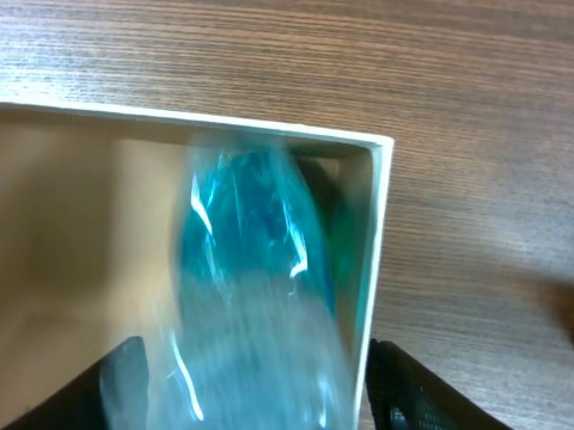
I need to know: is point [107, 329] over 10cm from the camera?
Yes

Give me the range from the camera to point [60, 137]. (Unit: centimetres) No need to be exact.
That's 21cm.

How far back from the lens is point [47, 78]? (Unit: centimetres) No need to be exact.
It's about 22cm away.

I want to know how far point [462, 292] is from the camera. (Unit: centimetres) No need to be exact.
Depth: 23cm.

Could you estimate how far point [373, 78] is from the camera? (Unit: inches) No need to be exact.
It's roughly 9in from the lens.

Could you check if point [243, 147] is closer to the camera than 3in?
No

